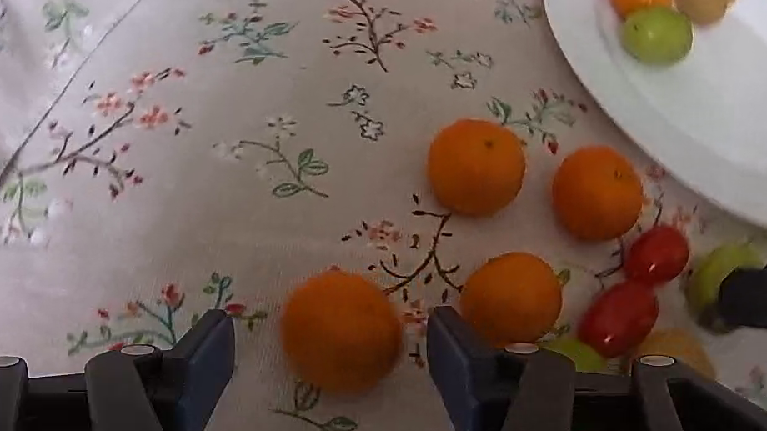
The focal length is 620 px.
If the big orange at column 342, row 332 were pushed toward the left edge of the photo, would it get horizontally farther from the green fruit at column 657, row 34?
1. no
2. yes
2
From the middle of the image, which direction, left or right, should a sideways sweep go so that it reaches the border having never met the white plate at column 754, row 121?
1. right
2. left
2
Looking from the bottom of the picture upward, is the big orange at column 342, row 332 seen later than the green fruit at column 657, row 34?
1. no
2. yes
1
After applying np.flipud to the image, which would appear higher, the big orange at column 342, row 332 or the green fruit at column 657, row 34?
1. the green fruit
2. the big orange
2
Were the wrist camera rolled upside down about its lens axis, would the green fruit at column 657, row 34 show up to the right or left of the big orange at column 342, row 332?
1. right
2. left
2
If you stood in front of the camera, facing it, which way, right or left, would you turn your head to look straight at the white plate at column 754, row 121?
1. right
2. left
2
